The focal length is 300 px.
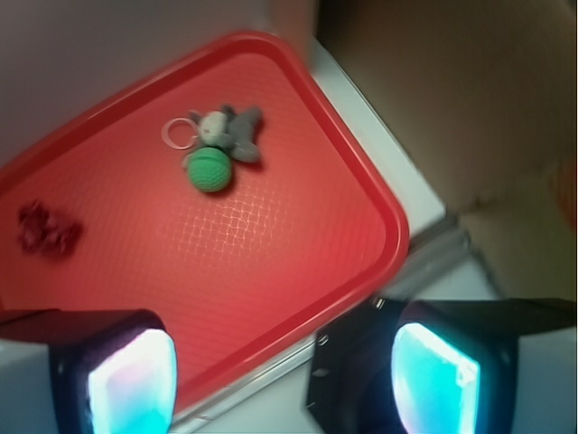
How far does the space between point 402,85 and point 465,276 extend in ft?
0.599

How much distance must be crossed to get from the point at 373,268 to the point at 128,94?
29.9 centimetres

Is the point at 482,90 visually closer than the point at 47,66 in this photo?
Yes

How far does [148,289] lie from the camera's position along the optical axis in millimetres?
279

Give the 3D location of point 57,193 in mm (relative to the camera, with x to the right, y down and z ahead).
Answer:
(-226, -29, 297)

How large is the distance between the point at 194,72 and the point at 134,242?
18.8cm

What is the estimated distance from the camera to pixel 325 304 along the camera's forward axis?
0.262 meters

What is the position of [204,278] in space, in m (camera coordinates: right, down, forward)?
(-0.066, 0.054, 0.279)

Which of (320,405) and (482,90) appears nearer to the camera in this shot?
(482,90)

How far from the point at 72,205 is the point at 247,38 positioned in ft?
0.825

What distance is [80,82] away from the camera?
10.83 inches

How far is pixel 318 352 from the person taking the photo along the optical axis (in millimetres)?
254

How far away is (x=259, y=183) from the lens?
0.294 m

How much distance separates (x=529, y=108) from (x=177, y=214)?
0.282 m

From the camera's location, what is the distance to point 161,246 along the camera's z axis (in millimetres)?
286

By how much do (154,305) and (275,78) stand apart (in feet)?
0.852

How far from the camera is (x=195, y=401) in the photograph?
0.253m

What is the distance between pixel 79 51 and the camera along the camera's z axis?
25.1 cm

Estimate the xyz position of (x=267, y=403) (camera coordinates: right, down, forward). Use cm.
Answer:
(-0.6, 16.3, 26.0)

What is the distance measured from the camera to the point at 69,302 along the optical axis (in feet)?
0.917

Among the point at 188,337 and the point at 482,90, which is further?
the point at 188,337
